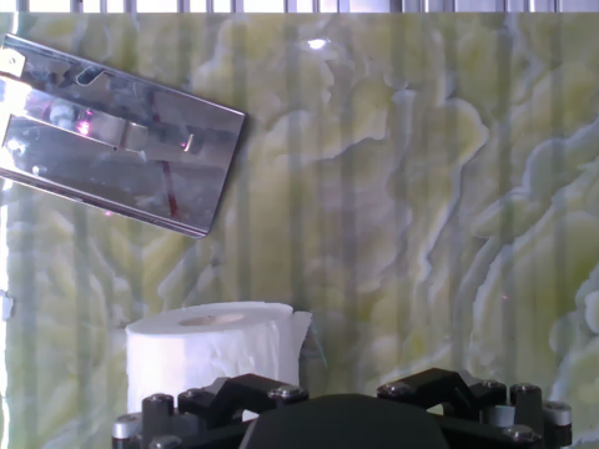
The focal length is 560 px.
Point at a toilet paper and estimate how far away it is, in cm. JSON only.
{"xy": [201, 343], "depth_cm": 32.6}
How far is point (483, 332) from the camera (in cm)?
42.8
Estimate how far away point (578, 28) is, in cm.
43.0
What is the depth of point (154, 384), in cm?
32.8
